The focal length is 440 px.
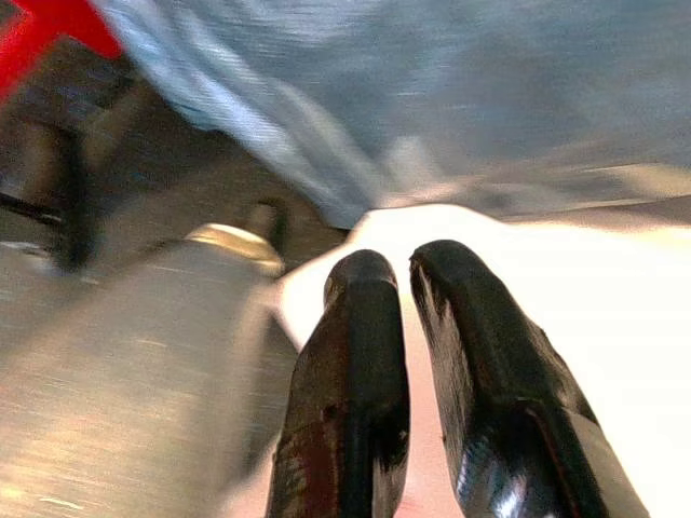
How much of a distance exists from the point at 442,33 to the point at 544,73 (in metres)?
0.037

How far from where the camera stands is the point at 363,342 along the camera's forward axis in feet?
0.212

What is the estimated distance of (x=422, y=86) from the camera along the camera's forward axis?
17.5cm

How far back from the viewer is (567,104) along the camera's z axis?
153 millimetres

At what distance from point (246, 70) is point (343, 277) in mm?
199

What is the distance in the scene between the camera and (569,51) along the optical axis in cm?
13.4

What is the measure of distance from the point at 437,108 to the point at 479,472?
15.2 cm

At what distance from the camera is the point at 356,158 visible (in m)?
0.259

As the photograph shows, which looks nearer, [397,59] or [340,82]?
[397,59]

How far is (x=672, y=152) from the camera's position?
15.9 cm

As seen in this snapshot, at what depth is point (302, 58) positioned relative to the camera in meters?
0.199

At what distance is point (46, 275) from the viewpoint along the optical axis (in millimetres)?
598

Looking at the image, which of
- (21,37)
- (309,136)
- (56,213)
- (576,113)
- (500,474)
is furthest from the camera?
(56,213)

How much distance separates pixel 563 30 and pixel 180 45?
0.743ft

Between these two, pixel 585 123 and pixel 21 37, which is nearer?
pixel 585 123

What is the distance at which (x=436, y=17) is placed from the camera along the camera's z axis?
0.473 ft

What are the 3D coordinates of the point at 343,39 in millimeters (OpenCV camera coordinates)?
(-1, -86, 173)

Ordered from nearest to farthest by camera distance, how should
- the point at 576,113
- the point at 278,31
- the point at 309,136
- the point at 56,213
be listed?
1. the point at 576,113
2. the point at 278,31
3. the point at 309,136
4. the point at 56,213

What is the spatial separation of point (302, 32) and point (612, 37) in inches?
4.51

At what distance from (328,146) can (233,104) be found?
91 mm

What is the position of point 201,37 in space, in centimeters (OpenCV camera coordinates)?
(-7.8, -11.9, 23.6)

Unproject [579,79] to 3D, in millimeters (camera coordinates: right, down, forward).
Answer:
(76, -58, 141)

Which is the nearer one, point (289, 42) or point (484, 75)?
point (484, 75)
